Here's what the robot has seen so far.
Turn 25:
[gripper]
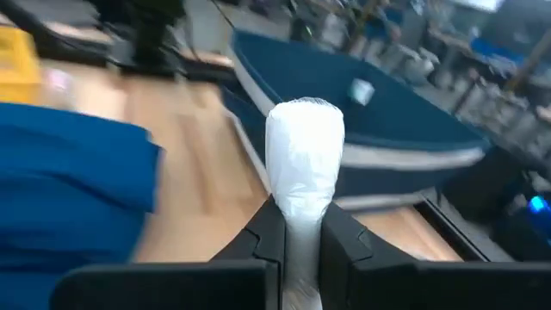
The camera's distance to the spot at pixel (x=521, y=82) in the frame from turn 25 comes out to 242.5 cm.
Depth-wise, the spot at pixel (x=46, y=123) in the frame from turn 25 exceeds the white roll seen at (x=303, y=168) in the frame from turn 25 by 12.2 cm.
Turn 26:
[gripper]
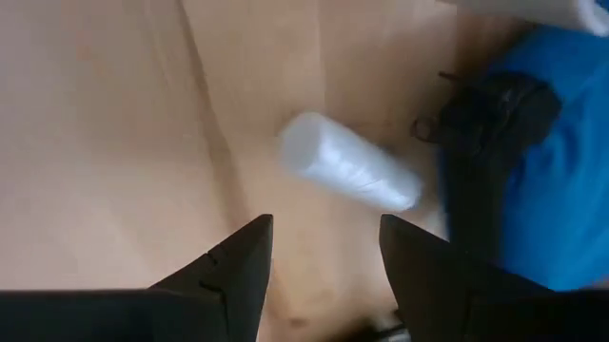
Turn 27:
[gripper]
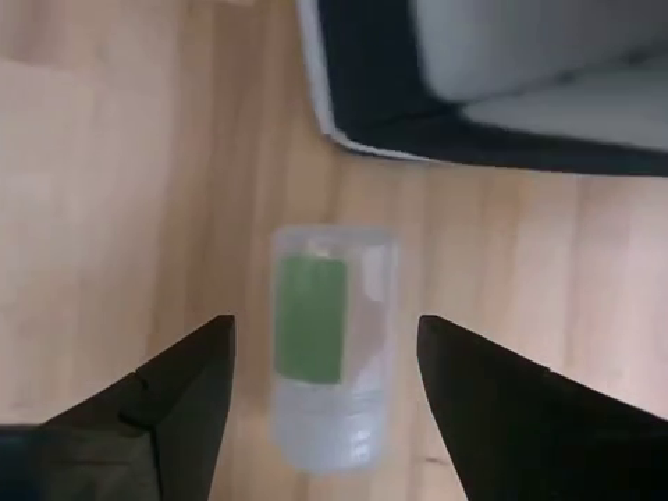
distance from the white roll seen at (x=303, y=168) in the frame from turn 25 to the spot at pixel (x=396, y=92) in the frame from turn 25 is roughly 44.6 cm
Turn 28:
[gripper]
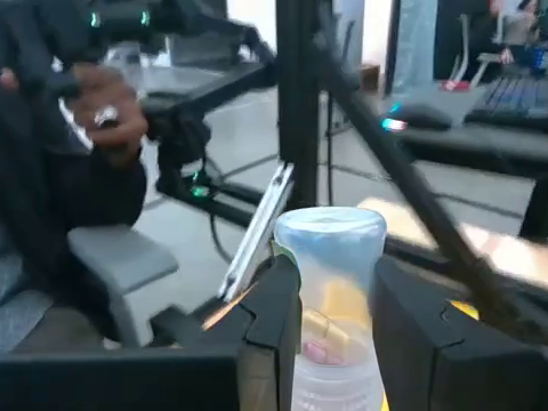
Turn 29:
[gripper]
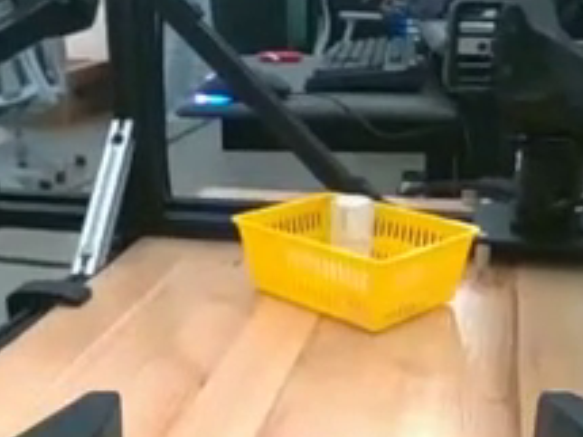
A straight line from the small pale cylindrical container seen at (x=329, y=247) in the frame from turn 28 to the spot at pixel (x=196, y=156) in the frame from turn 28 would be 49.5 cm long.
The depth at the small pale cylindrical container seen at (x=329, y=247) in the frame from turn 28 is 10.6 cm.
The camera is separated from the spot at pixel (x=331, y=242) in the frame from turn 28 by 10.6 cm.
